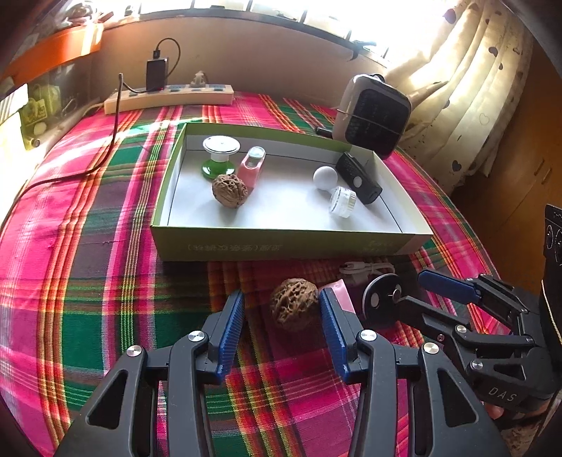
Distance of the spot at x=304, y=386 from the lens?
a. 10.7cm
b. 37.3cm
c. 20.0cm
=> a.
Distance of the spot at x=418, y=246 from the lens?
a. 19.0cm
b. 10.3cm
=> a.
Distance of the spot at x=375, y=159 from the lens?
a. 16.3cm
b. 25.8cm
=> b.
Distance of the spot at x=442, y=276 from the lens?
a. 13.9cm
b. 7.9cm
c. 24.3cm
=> a.
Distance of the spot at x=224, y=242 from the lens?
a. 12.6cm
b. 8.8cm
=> a.
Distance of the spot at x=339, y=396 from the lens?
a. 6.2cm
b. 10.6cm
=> b.
